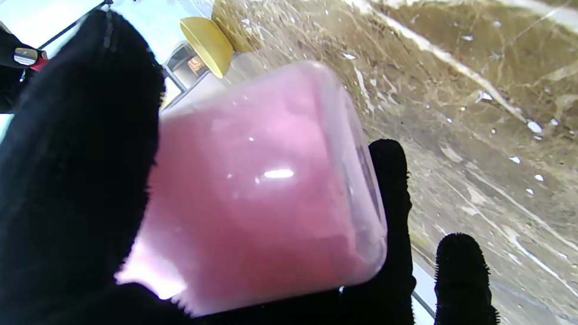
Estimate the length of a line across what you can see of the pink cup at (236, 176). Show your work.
Real size ≈ 6.1 cm
Endpoints: (219, 92), (263, 303)
Size in pixels = sqrt((263 - 219)^2 + (303 - 92)^2) = 216 px
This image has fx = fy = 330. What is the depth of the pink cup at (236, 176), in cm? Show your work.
Distance = focal length * real size / size in pixels = 330 * 6.1 / 216 = 9.3 cm
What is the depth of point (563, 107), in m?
0.118
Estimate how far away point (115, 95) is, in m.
0.065
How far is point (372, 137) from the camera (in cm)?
27.7
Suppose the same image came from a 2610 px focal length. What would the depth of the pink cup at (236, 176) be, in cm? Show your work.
Distance = focal length * real size / size in pixels = 2610 * 6.1 / 216 = 73.7 cm
